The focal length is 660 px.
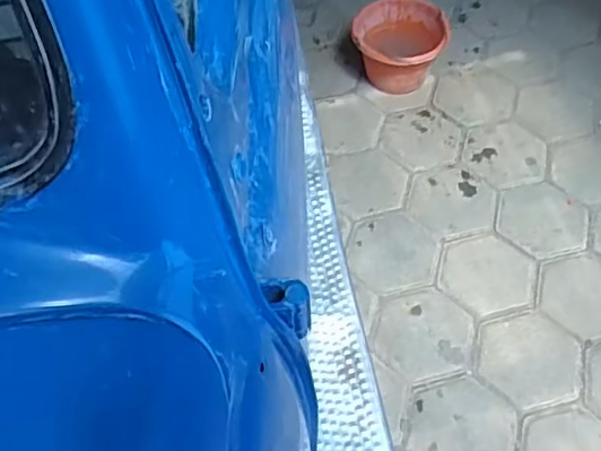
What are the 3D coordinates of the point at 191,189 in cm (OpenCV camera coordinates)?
(-6.6, -2.2, 40.1)

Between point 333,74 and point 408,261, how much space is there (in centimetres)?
59.0

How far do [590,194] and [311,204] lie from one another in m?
0.69

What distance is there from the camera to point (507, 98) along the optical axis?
161.5cm

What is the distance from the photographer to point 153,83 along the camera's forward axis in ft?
1.22

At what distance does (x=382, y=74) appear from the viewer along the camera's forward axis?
5.364 ft

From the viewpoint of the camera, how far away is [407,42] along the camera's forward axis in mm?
1596

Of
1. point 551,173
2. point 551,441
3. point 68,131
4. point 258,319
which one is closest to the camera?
point 68,131

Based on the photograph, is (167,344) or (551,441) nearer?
(167,344)

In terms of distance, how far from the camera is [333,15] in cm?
182.4

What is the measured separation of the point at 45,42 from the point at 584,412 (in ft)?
3.83

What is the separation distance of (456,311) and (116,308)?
1.04 m

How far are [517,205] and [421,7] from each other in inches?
21.74

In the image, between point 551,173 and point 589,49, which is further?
point 589,49

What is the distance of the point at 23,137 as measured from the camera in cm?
36.7

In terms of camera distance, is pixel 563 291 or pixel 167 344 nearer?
pixel 167 344

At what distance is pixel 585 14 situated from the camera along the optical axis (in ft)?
5.61

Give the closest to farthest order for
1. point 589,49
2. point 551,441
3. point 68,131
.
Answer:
1. point 68,131
2. point 551,441
3. point 589,49

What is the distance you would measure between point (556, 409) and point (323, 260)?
0.51 meters

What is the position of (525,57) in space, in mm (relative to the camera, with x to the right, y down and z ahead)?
(584, -436, 1689)

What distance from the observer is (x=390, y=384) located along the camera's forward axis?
126.2 centimetres

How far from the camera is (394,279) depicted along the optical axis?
1.38 m

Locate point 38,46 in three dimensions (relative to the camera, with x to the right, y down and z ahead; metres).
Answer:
(-0.135, -0.092, 0.341)
